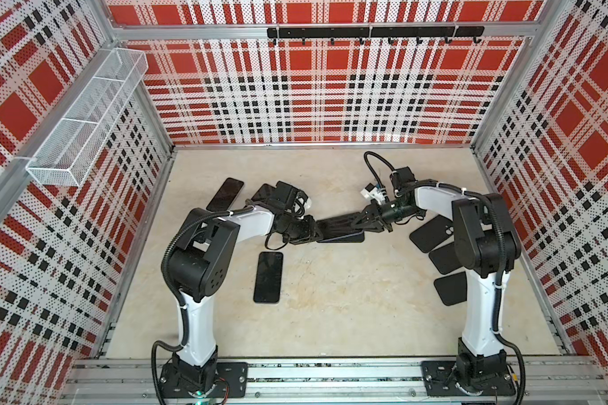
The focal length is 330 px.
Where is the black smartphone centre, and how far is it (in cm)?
(267, 289), 88.3 cm
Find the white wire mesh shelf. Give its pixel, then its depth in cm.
(65, 158), 69.2 cm
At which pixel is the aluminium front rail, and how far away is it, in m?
(313, 392), 0.742 m
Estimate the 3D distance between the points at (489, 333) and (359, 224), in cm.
40.5
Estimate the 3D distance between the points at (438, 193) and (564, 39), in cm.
57.9
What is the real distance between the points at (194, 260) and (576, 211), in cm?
90.5
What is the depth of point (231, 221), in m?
0.580
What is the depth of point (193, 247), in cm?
56.7
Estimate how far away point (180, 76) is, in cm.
104.4
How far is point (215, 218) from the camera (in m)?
0.575
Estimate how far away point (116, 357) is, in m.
0.792
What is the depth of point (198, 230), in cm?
55.1
